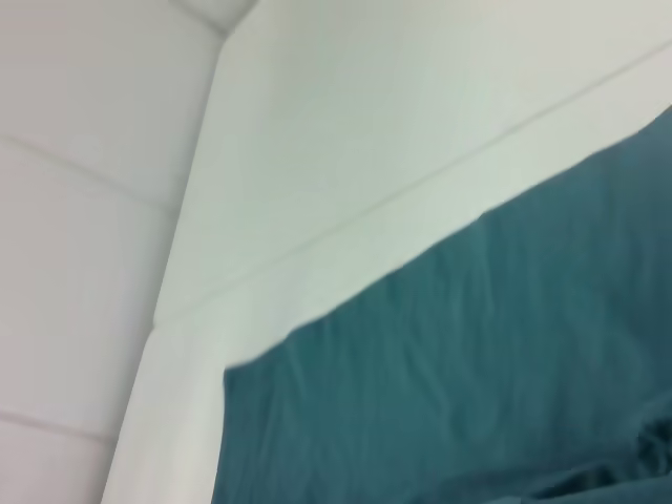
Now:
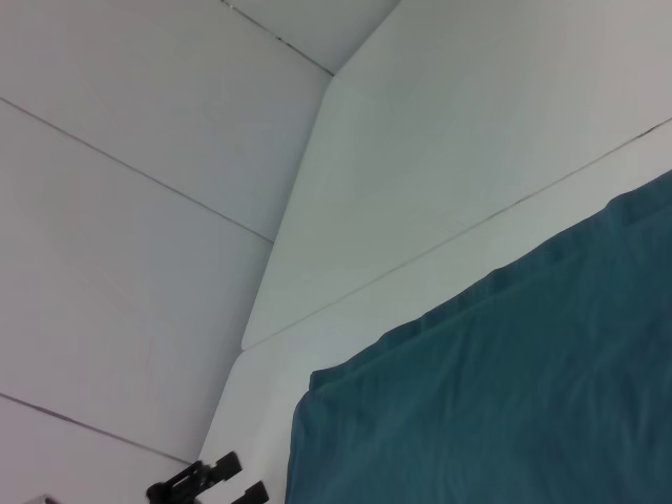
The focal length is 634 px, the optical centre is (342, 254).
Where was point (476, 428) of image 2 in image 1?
[379, 394]
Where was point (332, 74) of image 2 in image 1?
[226, 32]
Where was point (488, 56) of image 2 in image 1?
[378, 37]
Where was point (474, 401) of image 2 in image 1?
[377, 369]
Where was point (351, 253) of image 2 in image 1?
[258, 227]
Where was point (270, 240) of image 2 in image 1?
[174, 209]
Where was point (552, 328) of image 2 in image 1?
[440, 305]
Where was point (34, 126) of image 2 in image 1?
out of view
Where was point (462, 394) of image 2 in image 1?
[367, 363]
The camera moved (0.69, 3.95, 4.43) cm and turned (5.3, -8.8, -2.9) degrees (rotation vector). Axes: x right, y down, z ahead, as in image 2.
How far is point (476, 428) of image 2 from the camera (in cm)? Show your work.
Match in image 1: (379, 394)
Lens distortion: small
Without the rotation = (379, 394) rotated by (-5.3, 8.8, 2.9) degrees = (472, 465)
Shift in y = 465 − 428 = 37 px
Pixels from centre = 465 − 254 = 211 px
Depth = (focal length × move down − pixels from centre × move ahead) ÷ shift = (634 × 3.95 − 211 × 4.43) ÷ 37 = (2504.3 − 934.73) ÷ 37 = 1569.57 ÷ 37 = 42.4 cm
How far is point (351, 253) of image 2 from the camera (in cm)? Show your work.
Match in image 1: (258, 227)
Lens distortion: small
Without the rotation = (258, 227) rotated by (-5.3, 8.8, 2.9) degrees = (356, 284)
Shift in y = 284 − 253 = 31 px
Pixels from centre = 284 − 254 = 30 px
Depth = (focal length × move down − pixels from centre × move ahead) ÷ shift = (634 × 3.95 − 30 × 4.43) ÷ 31 = (2504.3 − 132.9) ÷ 31 = 2371.4 ÷ 31 = 76.5 cm
